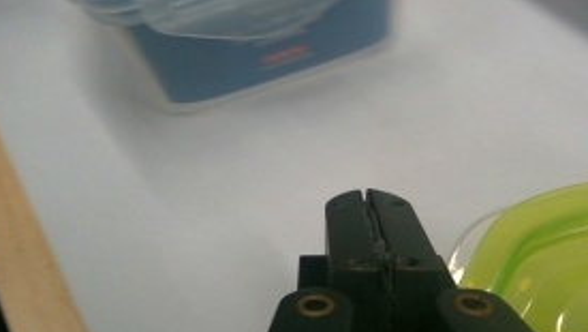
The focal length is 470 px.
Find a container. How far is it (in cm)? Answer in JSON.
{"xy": [236, 16], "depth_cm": 15.8}
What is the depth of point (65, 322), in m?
0.18
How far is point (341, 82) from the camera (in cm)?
20.4
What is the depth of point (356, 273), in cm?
8.1
